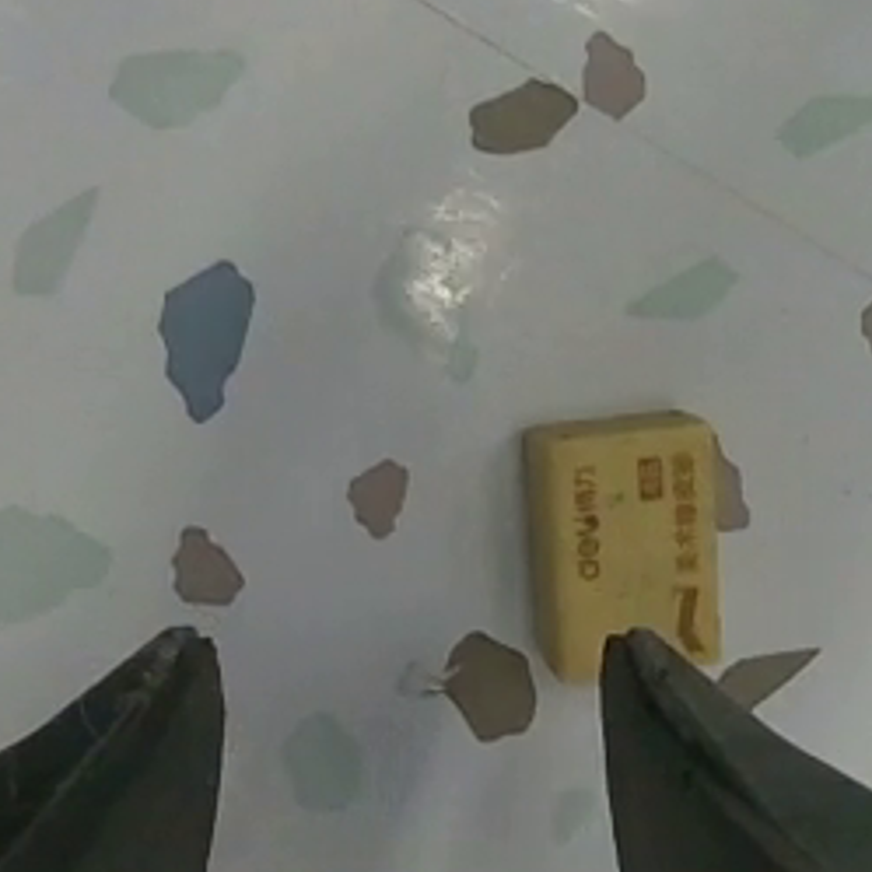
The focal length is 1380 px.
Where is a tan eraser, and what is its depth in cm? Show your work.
Pixel: (618, 485)
Edges: (530, 554), (715, 540)
Apparent size = √((715 - 530)² + (554 - 540)²) = 186 px
True size ≈ 2.3 cm
Distance from the camera = focal length × true size / apparent size = 1380 × 2.3 / 186 = 17.1 cm
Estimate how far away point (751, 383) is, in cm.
18.5
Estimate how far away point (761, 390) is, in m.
0.185
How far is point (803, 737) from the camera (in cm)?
19.8
